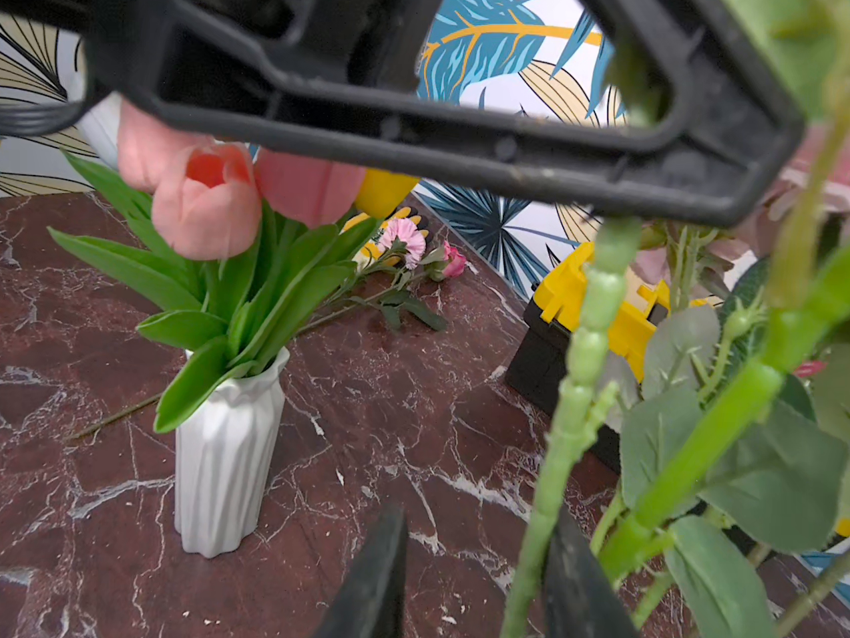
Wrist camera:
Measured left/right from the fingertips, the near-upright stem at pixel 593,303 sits 1.8 cm to the right.
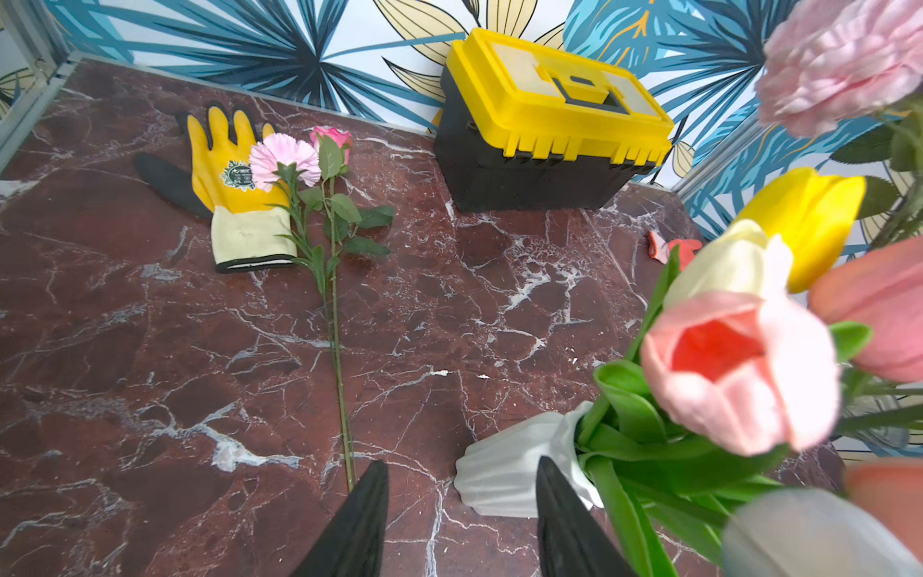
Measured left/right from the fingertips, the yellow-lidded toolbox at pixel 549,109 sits 10.8 cm to the right.
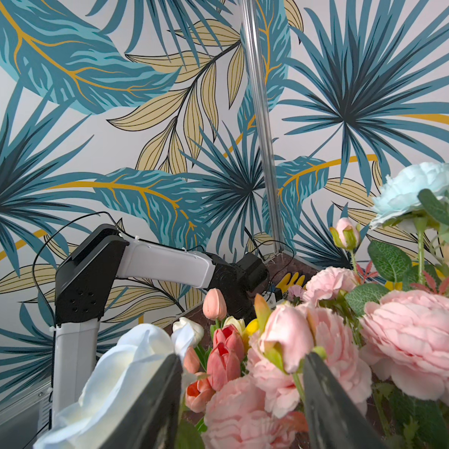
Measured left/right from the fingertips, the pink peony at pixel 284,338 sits 2.0 cm to the right.
